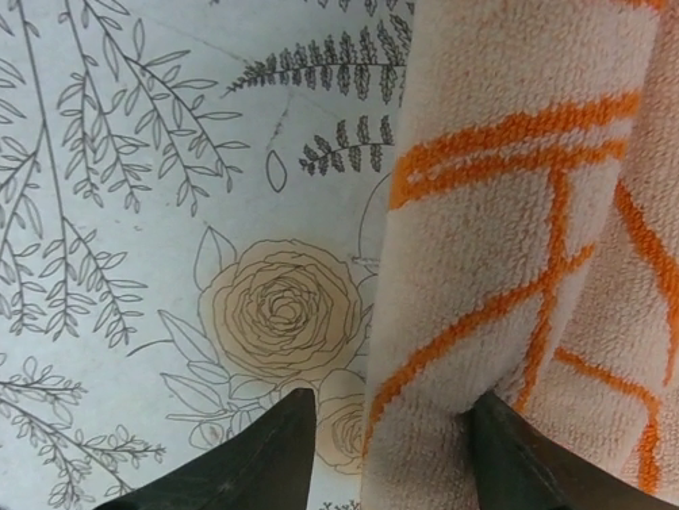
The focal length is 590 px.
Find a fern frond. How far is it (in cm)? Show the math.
Pixel: (344, 154)
Opposite edges: (344, 121), (347, 169)
Size in pixels = sqrt((347 - 344)^2 + (169 - 121)^2) = 48 px
Physical size: about 1.1 cm
Depth = focal length * physical size / size in pixels = 590 * 1.1 / 48 = 13.5 cm
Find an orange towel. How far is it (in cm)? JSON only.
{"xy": [674, 244], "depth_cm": 13.2}
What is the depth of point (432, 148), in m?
0.114
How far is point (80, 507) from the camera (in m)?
0.163
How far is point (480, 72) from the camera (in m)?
0.106
